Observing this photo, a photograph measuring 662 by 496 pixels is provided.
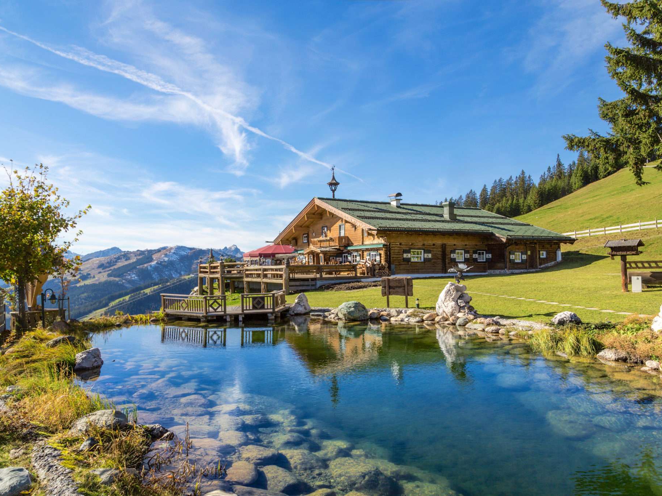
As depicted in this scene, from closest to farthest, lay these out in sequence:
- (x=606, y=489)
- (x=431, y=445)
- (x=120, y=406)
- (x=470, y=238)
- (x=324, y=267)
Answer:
(x=606, y=489), (x=431, y=445), (x=120, y=406), (x=324, y=267), (x=470, y=238)

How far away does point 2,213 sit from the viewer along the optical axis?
42.9 ft

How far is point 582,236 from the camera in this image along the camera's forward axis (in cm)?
5347

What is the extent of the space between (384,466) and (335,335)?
9958 mm

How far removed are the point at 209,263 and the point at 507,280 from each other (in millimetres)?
22347

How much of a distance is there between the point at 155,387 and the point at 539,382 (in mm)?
9476

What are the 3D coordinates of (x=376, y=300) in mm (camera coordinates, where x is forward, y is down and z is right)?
(22764, 3022, 2593)

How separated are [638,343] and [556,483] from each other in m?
7.29

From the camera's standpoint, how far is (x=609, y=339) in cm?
1143

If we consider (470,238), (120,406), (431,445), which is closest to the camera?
(431,445)

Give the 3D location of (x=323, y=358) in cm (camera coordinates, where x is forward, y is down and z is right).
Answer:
(1254, 350, -22)

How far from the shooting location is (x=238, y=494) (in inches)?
205

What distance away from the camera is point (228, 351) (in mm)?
14175

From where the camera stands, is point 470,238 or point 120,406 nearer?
point 120,406

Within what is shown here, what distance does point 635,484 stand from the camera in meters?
5.51

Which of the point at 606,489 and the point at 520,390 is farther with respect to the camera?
the point at 520,390

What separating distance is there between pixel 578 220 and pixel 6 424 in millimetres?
75021

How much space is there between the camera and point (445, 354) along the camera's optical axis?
12655 millimetres

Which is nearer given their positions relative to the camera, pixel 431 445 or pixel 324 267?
pixel 431 445

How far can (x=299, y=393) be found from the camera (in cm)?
941

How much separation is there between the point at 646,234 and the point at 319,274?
36.6 meters

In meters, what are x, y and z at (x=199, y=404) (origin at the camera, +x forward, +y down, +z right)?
(8.72, 3.46, -2.91)

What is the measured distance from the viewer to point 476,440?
6917 millimetres
